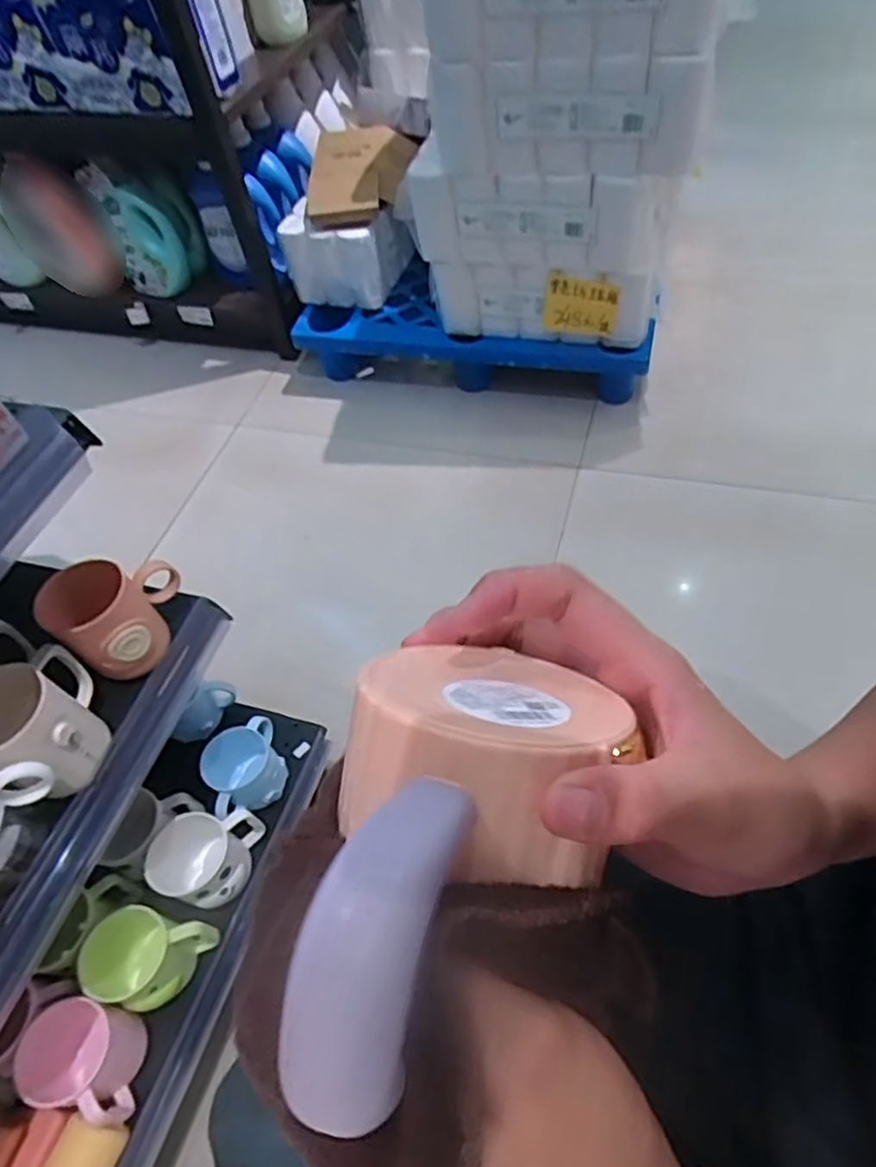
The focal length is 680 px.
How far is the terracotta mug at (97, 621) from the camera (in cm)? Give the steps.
Edge pixels: (36, 595), (176, 594)
Physical size ≈ 13.1 cm
Size in the image = sqrt((176 - 36)^2 + (595 - 594)^2) = 140 px
Distance from the camera = focal length * physical size / size in the image = 680 * 13.1 / 140 = 63.6 cm
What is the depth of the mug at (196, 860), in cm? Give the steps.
Edge pixels: (142, 862), (252, 862)
Physical size ≈ 13.1 cm
Size in the image = 252 - 142 = 110 px
Distance from the camera = focal length * physical size / size in the image = 680 * 13.1 / 110 = 81.0 cm
